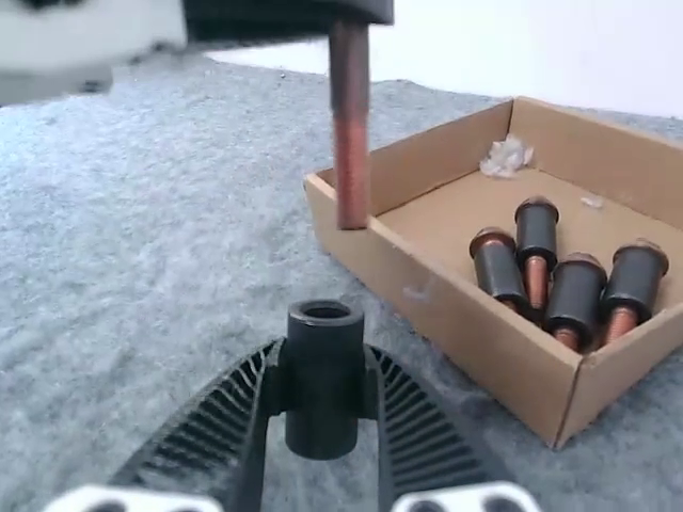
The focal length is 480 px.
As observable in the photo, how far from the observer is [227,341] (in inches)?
8.11

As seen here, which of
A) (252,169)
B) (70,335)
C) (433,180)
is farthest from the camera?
(252,169)

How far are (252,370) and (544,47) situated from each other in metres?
0.38

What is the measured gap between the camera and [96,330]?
0.22 meters

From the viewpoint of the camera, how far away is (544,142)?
0.926 feet

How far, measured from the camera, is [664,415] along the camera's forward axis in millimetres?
161

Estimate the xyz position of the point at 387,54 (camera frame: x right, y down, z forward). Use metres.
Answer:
(0.035, -0.198, 0.473)

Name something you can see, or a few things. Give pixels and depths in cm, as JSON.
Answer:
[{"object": "upright sleeve", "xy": [324, 415], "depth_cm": 11.5}]

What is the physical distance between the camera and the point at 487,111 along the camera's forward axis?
0.29m

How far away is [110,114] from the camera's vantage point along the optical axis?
0.48 m

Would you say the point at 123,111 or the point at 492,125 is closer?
the point at 492,125

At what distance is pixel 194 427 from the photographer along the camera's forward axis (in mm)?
89

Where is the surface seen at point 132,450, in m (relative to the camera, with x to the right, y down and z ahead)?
(-0.076, 0.067, 0.167)

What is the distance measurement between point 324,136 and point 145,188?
0.14 meters

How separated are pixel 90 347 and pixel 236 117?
284 mm

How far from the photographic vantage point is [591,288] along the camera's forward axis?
0.19 metres

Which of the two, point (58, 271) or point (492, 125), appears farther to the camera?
point (492, 125)

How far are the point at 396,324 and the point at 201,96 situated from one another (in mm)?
400
